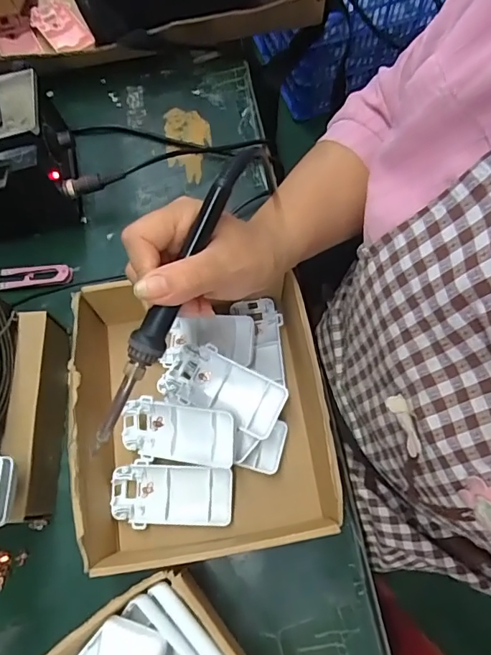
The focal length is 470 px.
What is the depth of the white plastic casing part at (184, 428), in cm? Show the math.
Opposite edges: (121, 421), (234, 444)
True size ≈ 9.0 cm
Size in pixels = √((234 − 121)² + (444 − 421)²) = 115 px
Depth = focal length × true size / size in pixels = 470 × 9.0 / 115 = 36.8 cm
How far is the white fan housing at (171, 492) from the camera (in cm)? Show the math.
Opposite edges: (111, 496), (232, 496)
True size ≈ 9.7 cm
Size in pixels = 232 − 111 = 121 px
Depth = focal length × true size / size in pixels = 470 × 9.7 / 121 = 37.7 cm
